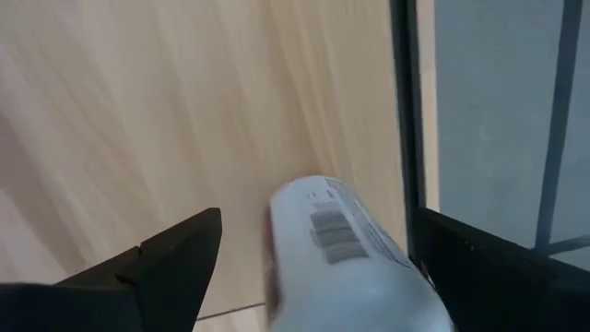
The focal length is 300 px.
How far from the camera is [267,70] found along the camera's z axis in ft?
0.526

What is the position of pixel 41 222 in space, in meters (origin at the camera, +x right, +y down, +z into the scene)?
(-0.186, 0.041, 0.216)

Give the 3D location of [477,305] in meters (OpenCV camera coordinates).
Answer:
(0.047, 0.035, 0.075)

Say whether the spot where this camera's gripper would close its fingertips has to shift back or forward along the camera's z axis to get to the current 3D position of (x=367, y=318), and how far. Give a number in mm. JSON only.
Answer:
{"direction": "back", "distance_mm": 17}

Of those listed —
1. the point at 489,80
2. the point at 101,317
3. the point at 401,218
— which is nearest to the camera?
the point at 101,317

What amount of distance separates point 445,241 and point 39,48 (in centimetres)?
19.5

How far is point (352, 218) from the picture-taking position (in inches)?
5.28

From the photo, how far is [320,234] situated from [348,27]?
0.110 meters

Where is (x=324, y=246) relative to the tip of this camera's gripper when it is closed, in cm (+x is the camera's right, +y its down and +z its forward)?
(0.2, 1.2, 0.5)

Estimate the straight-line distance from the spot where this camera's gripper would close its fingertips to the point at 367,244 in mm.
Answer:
21

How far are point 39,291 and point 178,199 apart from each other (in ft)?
0.470

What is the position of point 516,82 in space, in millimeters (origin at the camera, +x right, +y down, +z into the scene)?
(784, -296, 1031)

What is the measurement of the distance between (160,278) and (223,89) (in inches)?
4.55

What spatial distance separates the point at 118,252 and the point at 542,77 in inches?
53.23

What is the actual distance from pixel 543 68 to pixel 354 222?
1282 mm

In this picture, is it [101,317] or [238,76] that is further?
[238,76]

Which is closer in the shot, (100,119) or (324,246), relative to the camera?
(324,246)

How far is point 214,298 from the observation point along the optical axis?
203 millimetres

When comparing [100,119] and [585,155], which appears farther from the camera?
[585,155]

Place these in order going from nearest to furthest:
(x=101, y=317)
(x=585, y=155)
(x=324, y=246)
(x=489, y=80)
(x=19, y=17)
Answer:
(x=101, y=317)
(x=324, y=246)
(x=19, y=17)
(x=489, y=80)
(x=585, y=155)

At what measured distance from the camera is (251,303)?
0.687ft

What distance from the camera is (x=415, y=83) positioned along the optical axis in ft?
0.636

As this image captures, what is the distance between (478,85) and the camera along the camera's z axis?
101.7 cm

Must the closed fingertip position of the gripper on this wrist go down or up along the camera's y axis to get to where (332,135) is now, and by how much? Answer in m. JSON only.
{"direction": "up", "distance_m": 0.037}

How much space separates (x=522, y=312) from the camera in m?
0.062

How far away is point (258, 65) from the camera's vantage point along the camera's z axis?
15.9cm

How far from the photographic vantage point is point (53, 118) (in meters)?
0.155
